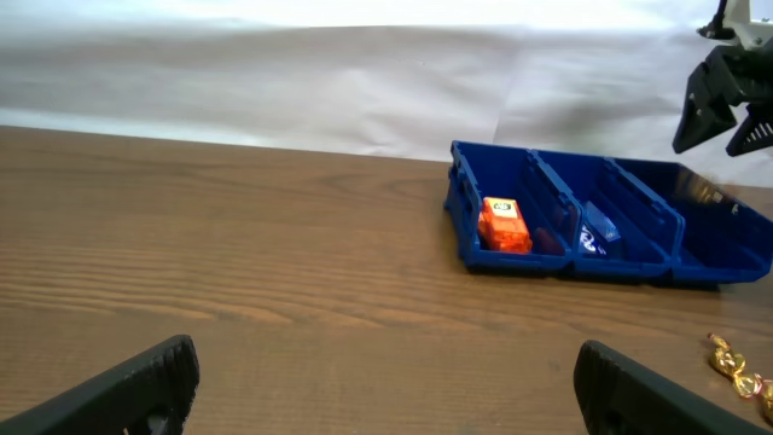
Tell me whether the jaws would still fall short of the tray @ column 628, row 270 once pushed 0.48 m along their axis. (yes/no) no
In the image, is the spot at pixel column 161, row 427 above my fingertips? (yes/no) No.
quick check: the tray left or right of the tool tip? Looks like right.
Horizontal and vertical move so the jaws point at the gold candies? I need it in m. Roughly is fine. Slide 0.28 m to the right and 0.17 m down.
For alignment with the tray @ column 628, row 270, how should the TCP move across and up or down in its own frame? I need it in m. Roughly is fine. In gripper coordinates, pointing the fingers straight at the tray @ column 628, row 270 calls for a shift of 0.23 m to the right and 0.14 m down.
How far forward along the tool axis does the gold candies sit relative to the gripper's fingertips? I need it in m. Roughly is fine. The gold candies are 0.17 m ahead.
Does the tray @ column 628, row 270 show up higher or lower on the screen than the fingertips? The tray @ column 628, row 270 is higher in the image.
